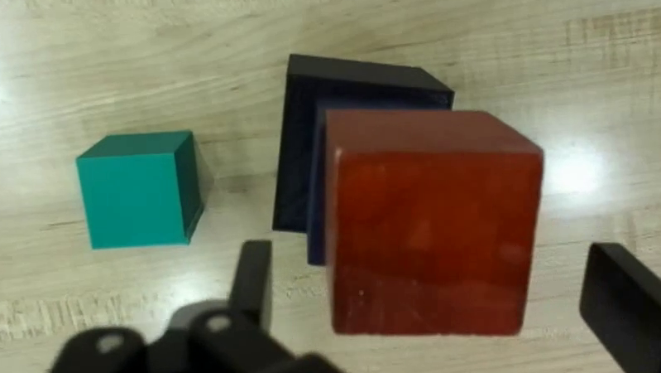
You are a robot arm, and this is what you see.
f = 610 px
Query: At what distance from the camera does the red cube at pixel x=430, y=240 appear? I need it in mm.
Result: 146 millimetres.
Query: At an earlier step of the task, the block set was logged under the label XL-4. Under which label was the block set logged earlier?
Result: XL-4
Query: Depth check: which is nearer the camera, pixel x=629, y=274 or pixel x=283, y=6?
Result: Pixel x=629, y=274.
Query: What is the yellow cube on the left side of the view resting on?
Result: The cube on the left is green rather than yellow, and it is resting on the tabletop.
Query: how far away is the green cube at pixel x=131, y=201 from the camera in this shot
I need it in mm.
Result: 272 millimetres.
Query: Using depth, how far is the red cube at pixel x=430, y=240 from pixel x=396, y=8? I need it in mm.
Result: 178 millimetres.
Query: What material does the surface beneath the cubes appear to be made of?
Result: The surface appears to be made of light-coloured wood.
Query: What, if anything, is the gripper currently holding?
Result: Nothing; its fingers are open
